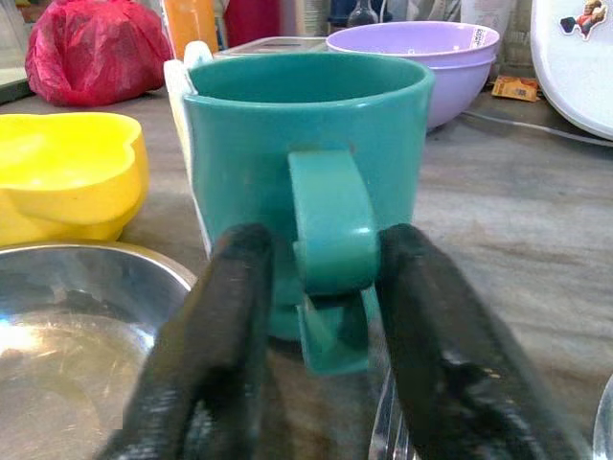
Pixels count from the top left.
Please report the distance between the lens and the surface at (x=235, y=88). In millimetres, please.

160

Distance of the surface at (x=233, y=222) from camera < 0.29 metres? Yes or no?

yes

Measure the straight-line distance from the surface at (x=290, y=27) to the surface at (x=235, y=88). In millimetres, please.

481

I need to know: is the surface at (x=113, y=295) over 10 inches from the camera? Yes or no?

no

